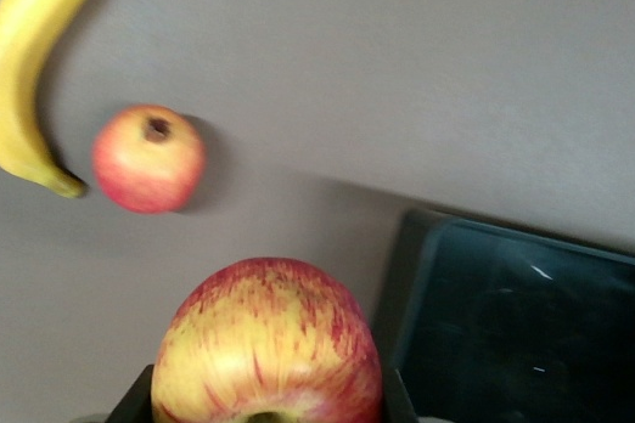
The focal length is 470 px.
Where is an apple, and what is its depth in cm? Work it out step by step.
Location: (265, 385)
Opposite edges: (152, 384), (381, 384)
Span in the image = 381 - 152 = 229 px
Physical span: about 6.4 cm
Distance = focal length * physical span / span in the image = 470 * 6.4 / 229 = 13.1 cm
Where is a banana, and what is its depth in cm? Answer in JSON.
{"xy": [35, 6], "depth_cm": 32.4}
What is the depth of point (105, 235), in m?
0.400
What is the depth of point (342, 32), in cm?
36.2
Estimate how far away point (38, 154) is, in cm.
36.2
